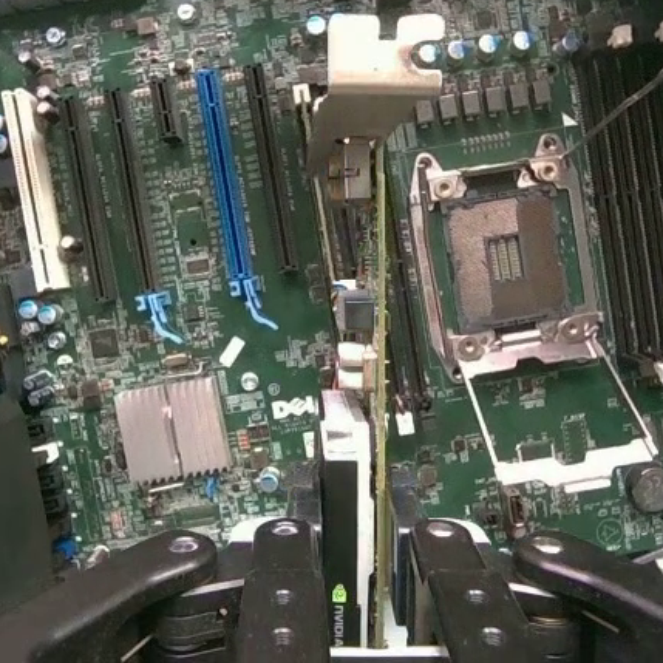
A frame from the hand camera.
Prompt: Would you need to add to the motherboard at pixel (180, 229)'s x-coordinate to reach the centre's x? Return JSON.
Response: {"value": "yes"}

Prompt: With the camera looking straight north, which compass direction, east or west, leads from the empty CPU socket toward the heatsink? Return JSON.
Response: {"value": "west"}

Prompt: If the image is given a quarter turn clockwise, would the empty CPU socket end up below or above the heatsink? Return JSON.
Response: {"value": "below"}

Prompt: Sliding a ruler held flat across the picture from its bottom edge upward, which of the heatsink or the empty CPU socket does the ruler reach first? Return JSON.
Response: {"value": "the heatsink"}

Prompt: The motherboard at pixel (180, 229) lands on which side, left or right, if the image is flipped side-to-side? Return JSON.
Response: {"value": "right"}

Prompt: Viewed upside down, would the heatsink look lower in the photo than the empty CPU socket? Return JSON.
Response: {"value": "no"}

